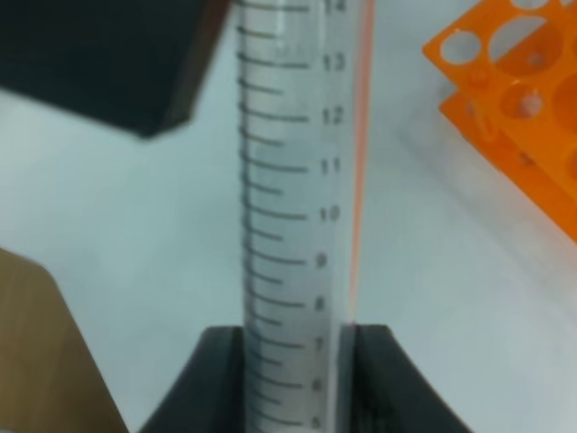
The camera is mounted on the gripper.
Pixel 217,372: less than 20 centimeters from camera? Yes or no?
Yes.

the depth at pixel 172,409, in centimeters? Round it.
9 centimeters.

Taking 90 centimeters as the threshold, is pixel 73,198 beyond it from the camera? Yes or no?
No.

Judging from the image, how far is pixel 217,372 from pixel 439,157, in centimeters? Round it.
28 centimeters.

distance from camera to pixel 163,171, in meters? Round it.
0.40 meters.

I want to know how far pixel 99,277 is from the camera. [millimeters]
393 millimeters.

